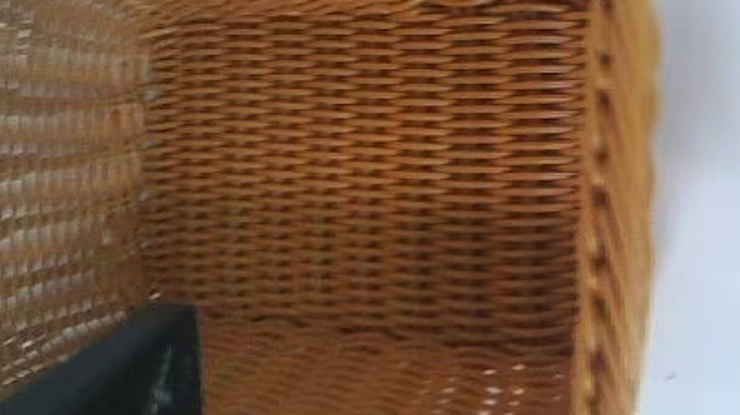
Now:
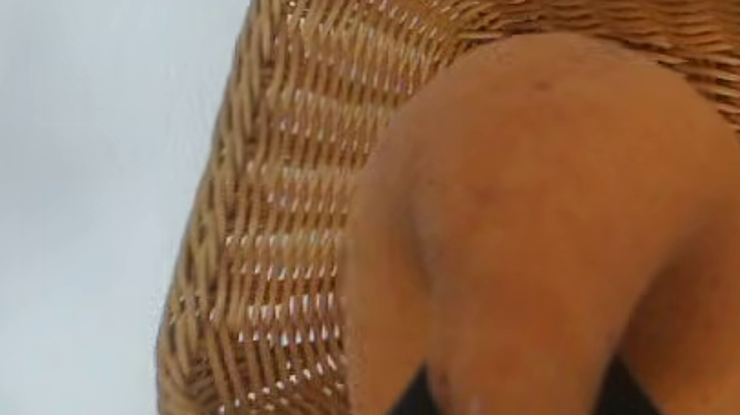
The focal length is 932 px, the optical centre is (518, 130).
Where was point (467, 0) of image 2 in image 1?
[134, 6]
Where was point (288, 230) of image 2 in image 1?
[5, 235]
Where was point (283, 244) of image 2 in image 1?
[2, 248]
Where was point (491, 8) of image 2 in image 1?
[159, 7]
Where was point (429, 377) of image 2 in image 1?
on the gripper
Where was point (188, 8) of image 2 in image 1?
out of view
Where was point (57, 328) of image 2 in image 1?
out of view
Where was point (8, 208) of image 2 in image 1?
out of view
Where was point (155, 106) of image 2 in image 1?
out of view
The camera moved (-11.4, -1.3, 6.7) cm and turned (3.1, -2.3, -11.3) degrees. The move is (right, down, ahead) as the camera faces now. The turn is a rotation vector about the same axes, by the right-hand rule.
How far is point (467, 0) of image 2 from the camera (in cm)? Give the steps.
Match in image 1: (134, 6)
Lens distortion: small
Without the rotation = (134, 6) rotated by (-3.1, 2.3, 11.3) degrees = (206, -9)
Shift in x = 206 - 467 = -261 px
Pixels from centre = 206 - 518 = -312 px
Depth = (focal length × move right - pixels from centre × move ahead) / shift = (932 × (-11.4) - (-312) × 6.7) / (-261) = (-10624.8 - (-2090.4)) / (-261) = -8534.4 / (-261) = 32.7 cm
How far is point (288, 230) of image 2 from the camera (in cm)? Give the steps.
Match in image 1: (5, 235)
Lens distortion: small
Without the rotation = (5, 235) rotated by (-3.1, 2.3, 11.3) degrees = (35, 186)
Shift in x = 35 - 288 = -253 px
Pixels from centre = 35 - 518 = -483 px
Depth = (focal length × move right - pixels from centre × move ahead) / shift = (932 × (-11.4) - (-483) × 6.7) / (-253) = (-10624.8 - (-3236.1)) / (-253) = -7388.7 / (-253) = 29.2 cm
